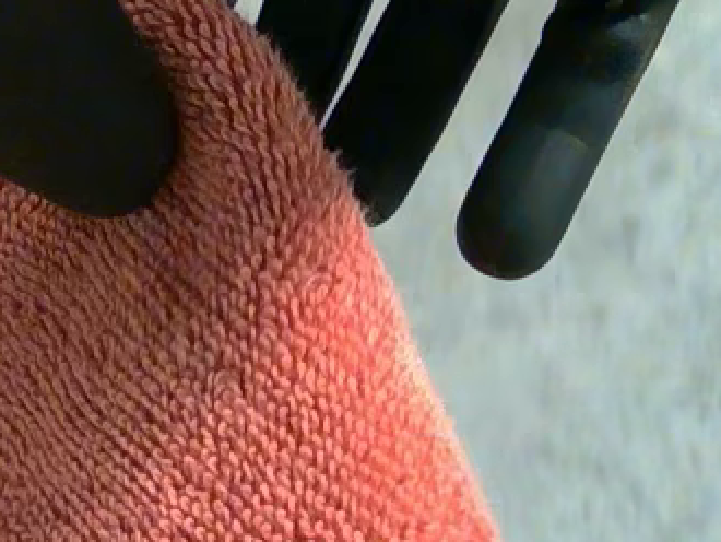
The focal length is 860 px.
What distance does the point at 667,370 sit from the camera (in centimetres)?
65.0

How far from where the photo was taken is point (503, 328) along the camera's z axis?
2.207 feet

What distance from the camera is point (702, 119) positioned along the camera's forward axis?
2.165 feet

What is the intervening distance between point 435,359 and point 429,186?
13.5 centimetres

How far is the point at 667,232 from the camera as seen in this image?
658 mm

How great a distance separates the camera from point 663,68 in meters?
0.668

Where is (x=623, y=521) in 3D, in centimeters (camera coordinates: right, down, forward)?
(18.6, 17.9, 64.6)

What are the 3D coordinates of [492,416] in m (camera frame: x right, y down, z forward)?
(0.097, 0.109, 0.669)

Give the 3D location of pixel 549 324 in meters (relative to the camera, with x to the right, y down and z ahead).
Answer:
(0.139, 0.040, 0.667)

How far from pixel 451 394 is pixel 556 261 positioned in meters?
0.128

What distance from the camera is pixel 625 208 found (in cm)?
66.5

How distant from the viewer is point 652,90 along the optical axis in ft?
2.193

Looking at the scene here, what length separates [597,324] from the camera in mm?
661

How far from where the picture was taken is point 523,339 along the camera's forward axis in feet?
2.196
